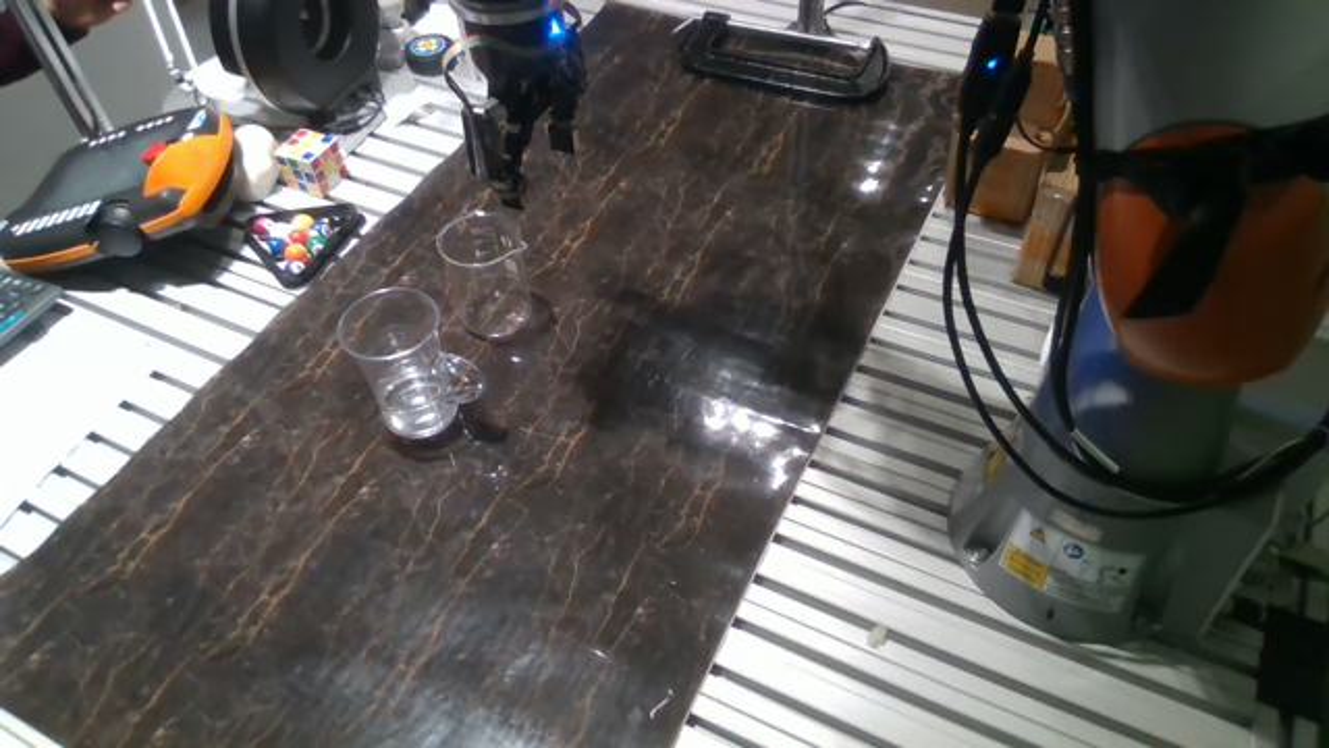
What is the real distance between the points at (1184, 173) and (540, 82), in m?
0.49
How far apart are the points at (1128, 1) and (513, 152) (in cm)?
46.3
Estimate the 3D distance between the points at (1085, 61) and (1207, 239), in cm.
11.2
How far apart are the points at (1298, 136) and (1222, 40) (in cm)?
5.8
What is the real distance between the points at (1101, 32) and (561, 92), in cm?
44.4
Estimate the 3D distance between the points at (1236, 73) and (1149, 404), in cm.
18.1
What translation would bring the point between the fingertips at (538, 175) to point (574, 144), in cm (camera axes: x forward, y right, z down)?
1.6, 2.9, -3.1
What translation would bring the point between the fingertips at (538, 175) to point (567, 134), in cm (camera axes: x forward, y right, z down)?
1.0, 2.5, -3.9
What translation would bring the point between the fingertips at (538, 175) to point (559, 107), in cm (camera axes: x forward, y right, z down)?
-0.6, 1.9, -5.9
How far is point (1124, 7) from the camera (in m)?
0.46
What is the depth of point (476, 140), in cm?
73.8
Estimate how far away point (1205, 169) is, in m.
0.46
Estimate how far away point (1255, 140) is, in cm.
44.8
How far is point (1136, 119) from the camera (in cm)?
47.4
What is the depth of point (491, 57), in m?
0.72
